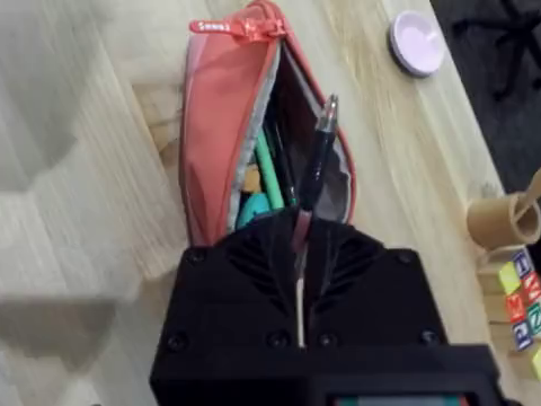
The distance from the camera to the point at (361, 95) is 44.6 cm.
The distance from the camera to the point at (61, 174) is 30.9 cm.
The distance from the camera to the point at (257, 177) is 33.6 cm.
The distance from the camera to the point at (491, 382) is 10.1 cm.
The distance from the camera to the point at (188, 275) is 15.6 cm.
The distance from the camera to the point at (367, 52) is 46.2 cm.
